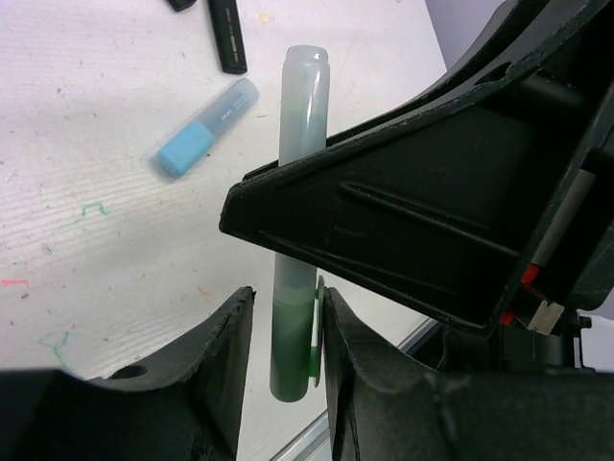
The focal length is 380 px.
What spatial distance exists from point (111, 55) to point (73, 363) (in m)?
0.213

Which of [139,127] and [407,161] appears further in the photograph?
[139,127]

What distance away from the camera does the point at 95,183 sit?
9.80 inches

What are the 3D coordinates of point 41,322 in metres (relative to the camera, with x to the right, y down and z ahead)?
(-0.161, 0.053, 0.219)

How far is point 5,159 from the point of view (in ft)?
0.722

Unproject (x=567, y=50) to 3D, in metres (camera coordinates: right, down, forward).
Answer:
(0.060, -0.043, 0.087)

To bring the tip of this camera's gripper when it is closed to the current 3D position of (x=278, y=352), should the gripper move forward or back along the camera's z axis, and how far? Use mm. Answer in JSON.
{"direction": "back", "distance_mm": 22}

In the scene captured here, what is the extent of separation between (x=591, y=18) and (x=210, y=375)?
0.354ft

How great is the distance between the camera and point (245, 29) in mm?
350

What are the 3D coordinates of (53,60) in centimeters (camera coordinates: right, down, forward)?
(-17.2, -11.5, 24.4)

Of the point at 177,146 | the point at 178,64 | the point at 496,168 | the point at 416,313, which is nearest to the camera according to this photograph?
the point at 496,168

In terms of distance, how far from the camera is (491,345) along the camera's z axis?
39.9 cm

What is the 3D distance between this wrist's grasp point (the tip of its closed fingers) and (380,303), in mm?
278

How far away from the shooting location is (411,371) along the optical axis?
0.227 ft

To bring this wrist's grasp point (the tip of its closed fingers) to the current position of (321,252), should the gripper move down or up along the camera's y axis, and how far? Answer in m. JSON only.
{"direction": "up", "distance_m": 0.019}

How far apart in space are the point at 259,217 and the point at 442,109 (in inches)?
2.18

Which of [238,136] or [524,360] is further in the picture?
[524,360]

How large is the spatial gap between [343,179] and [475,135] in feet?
0.116

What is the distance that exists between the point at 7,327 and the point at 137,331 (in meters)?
0.070

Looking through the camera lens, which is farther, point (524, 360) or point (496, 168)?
point (524, 360)

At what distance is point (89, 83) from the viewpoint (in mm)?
257

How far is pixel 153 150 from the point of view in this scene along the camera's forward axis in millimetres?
277

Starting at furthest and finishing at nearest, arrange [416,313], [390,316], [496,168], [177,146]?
[416,313] → [390,316] → [177,146] → [496,168]

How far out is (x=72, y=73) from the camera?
250 mm

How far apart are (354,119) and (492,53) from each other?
32.0 centimetres

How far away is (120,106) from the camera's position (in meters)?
0.267

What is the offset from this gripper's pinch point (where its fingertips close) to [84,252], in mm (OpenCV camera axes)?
(-139, -12, 91)
